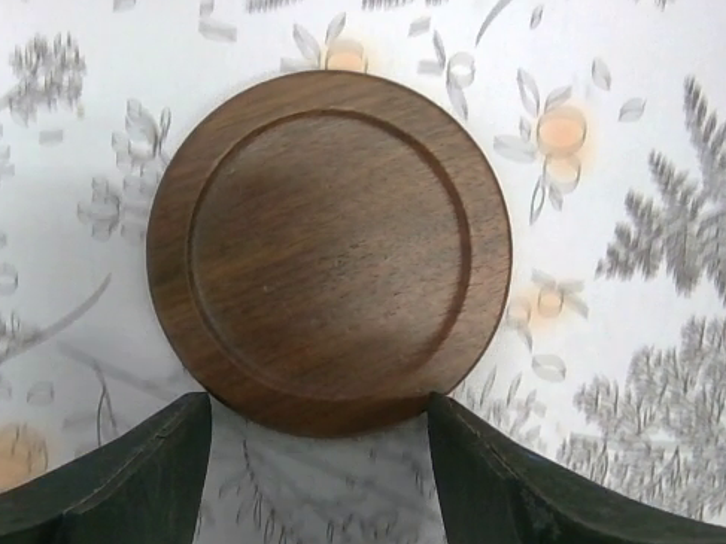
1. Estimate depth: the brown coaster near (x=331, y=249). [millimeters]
About 142 millimeters from the camera.
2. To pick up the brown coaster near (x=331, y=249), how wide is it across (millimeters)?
That'd be about 88 millimeters.
